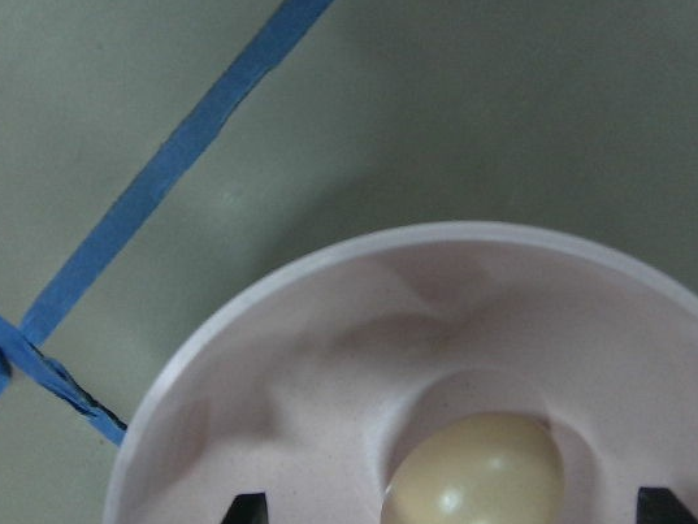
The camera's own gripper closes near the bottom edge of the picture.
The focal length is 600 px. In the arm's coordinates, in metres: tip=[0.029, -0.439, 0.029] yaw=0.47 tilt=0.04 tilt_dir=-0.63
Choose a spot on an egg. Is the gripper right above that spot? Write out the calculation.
Egg: at (473, 496)
Where the gripper would land: (447, 505)
Offset right in the picture ≈ 0.007 m
Offset up in the picture ≈ 0.002 m
Picture right, in the arm's axes = (cos(yaw), sin(yaw)) = (cos(0.47), sin(0.47)) = (0.892, 0.453)
Picture up, in the arm's axes = (-sin(yaw), cos(yaw)) = (-0.453, 0.892)
Move = offset right * picture right + offset up * picture up = 0.007 * (0.892, 0.453) + 0.002 * (-0.453, 0.892) = (0.005, 0.005) m
Goal = tip + move = (0.029, -0.439) + (0.005, 0.005) = (0.034, -0.434) m
Length of the move = sqrt(0.005^2 + 0.005^2) = 0.007 m
Lined up (within 0.02 m)? 0.007 < 0.02, so yes
